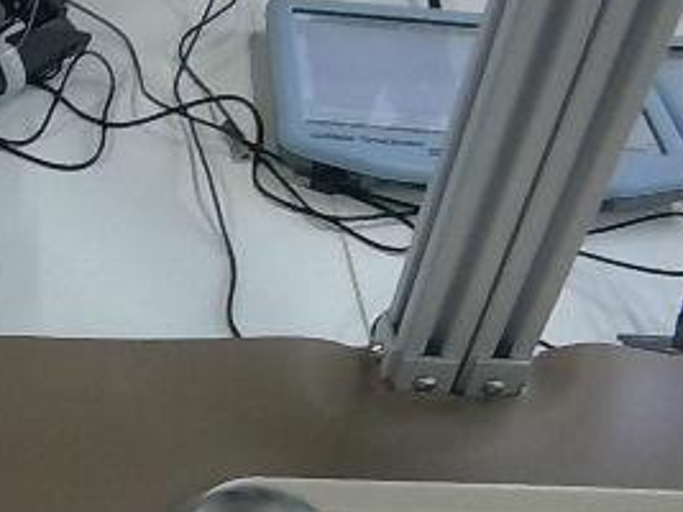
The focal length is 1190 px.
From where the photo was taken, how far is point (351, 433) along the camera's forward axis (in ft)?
1.75

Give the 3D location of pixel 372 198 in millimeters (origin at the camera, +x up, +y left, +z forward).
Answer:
(41, -21, 851)

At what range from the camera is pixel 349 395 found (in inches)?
21.61

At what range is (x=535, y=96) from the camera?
460 mm

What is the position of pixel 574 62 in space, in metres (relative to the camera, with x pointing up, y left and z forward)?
(0.070, -0.084, 0.452)

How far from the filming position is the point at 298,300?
75.8cm

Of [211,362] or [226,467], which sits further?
[211,362]

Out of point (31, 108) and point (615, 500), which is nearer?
point (615, 500)

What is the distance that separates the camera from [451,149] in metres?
0.49

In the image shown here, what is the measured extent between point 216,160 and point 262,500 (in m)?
0.73

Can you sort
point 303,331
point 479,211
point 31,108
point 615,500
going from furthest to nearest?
point 31,108, point 303,331, point 615,500, point 479,211

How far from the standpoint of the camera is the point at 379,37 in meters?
0.96

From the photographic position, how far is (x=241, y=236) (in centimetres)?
79.4

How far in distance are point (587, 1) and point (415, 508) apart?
0.705 feet

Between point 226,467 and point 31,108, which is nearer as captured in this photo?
point 226,467

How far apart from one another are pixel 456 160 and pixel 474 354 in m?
0.11

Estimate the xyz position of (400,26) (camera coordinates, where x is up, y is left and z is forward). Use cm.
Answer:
(18.5, -4.6, 98.3)

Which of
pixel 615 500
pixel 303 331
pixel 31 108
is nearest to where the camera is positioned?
pixel 615 500

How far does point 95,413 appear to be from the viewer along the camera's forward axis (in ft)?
1.68

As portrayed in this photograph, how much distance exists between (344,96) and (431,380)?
37.8 cm

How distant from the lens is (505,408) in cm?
56.4

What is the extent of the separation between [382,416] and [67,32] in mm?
465

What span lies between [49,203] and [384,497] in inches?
14.72
